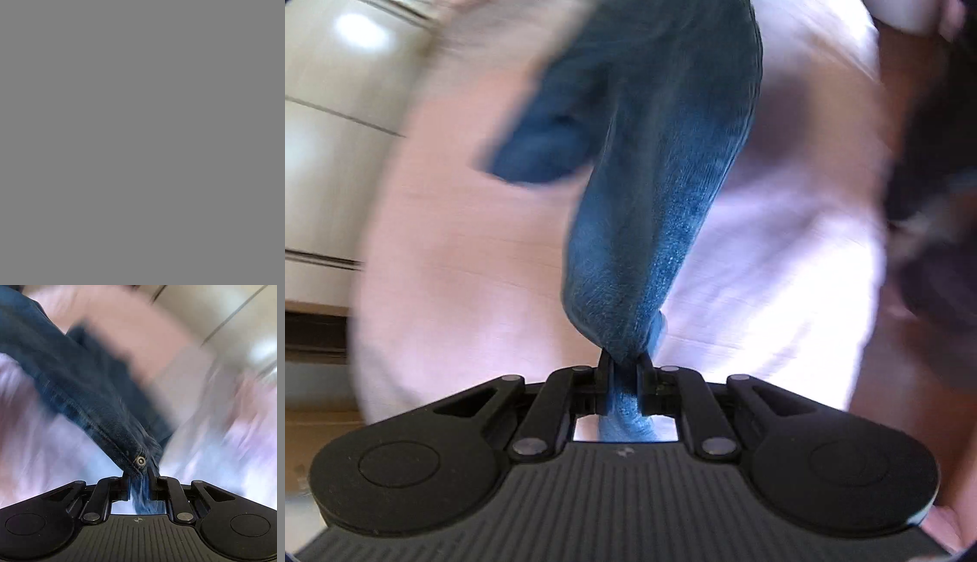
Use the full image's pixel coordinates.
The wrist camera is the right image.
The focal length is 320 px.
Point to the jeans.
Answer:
(644, 181)

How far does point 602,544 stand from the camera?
40mm

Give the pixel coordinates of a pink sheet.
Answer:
(458,260)

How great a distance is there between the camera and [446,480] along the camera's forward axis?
48mm

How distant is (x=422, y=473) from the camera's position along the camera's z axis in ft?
0.159
